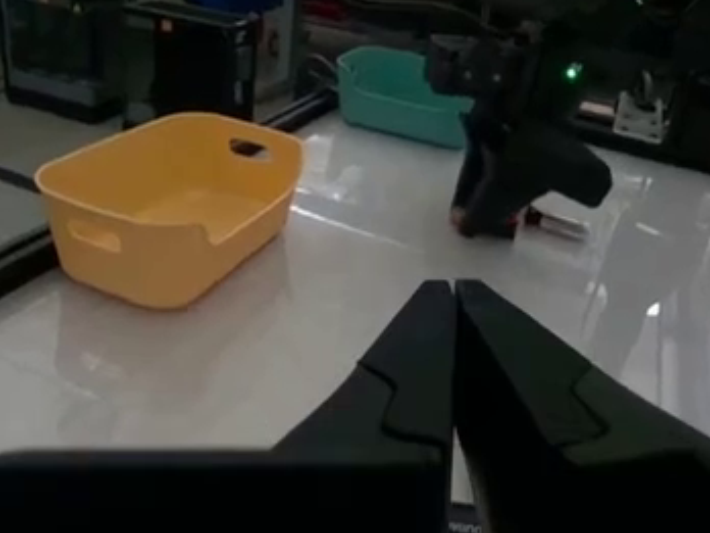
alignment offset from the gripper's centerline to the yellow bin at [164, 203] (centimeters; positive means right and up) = -16.2, -10.1
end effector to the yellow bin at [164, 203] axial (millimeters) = 320
